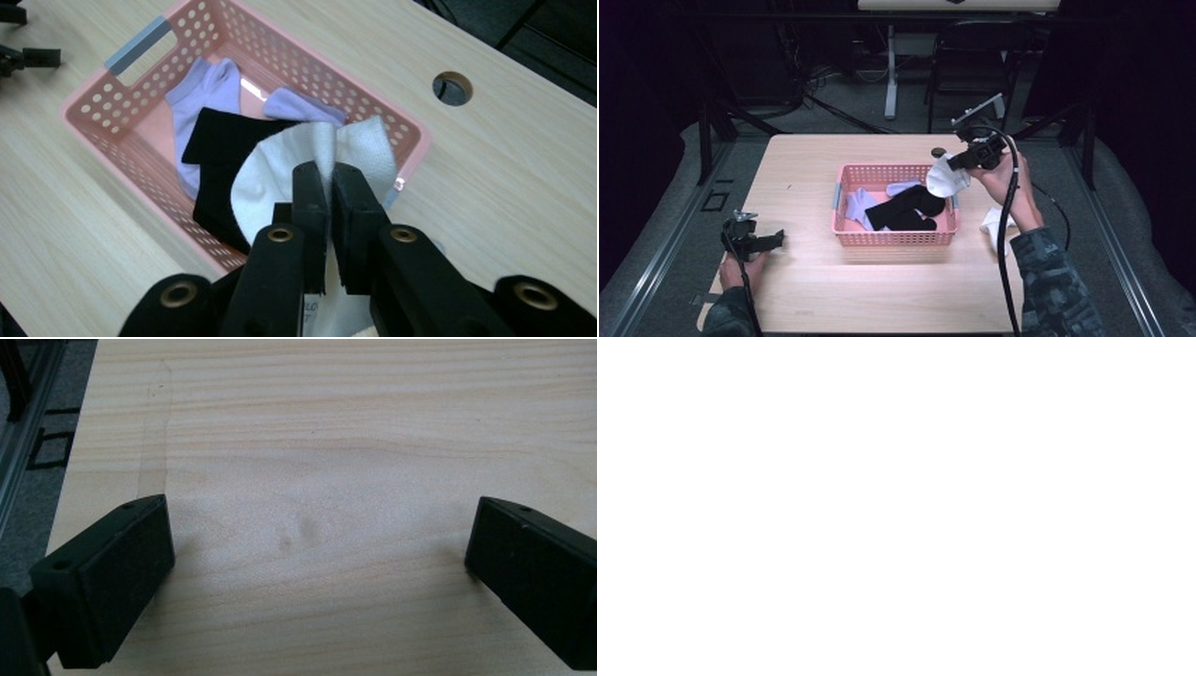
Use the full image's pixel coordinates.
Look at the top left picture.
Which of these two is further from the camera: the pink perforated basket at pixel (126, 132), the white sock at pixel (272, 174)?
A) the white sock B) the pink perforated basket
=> B
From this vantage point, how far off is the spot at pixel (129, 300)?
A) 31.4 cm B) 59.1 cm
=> A
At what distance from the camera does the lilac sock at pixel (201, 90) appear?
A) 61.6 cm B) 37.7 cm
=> B
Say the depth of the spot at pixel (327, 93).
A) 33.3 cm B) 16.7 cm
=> A
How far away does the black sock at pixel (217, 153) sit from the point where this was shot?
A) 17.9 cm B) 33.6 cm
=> B
